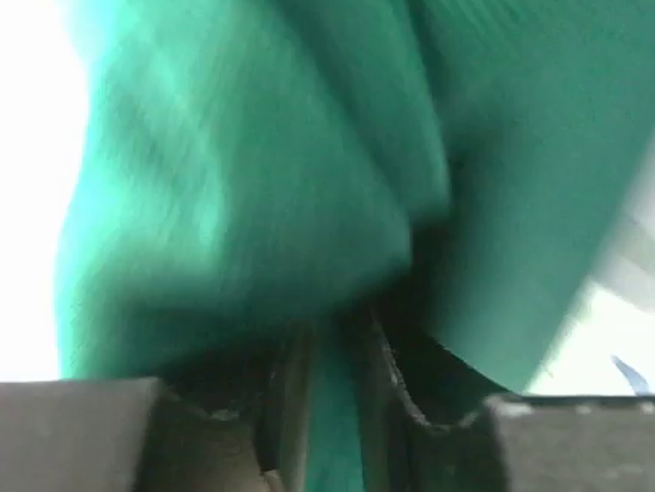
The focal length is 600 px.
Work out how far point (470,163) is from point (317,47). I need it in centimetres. 3.5 centimetres
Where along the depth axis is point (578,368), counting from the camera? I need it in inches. 6.4 inches
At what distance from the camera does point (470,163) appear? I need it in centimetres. 10.9 centimetres
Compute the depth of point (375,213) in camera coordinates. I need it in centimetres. 10.1 centimetres
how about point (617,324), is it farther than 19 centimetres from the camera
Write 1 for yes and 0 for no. 0
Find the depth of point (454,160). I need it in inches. 4.3 inches
